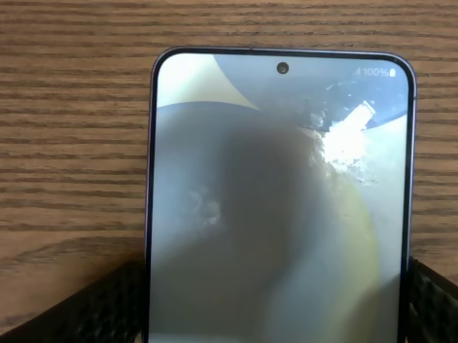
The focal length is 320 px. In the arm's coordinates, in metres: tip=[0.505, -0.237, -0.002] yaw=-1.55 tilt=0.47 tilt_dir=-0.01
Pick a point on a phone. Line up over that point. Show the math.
Phone: at (280, 188)
Going straight down, the gripper lands at: (263, 280)
Error right in the image ≈ 0.005 m
Error up in the image ≈ 0.028 m
Image right, in the arm's axes = (cos(yaw), sin(yaw)) = (cos(-1.55), sin(-1.55)) = (0.021, -1.000)
Image up, in the arm's axes = (-sin(yaw), cos(yaw)) = (1.000, 0.021)
Move = error right * image right + error up * image up = 0.005 * (0.021, -1.000) + 0.028 * (1.000, 0.021) = (0.028, -0.004) m
New position = tip + move = (0.505, -0.237) + (0.028, -0.004) = (0.533, -0.241) m
Distance to move = sqrt(0.028^2 + (-0.004)^2) = 0.028 m
Lined up before the move (within 0.02 m)? 0.028 >= 0.02, so no
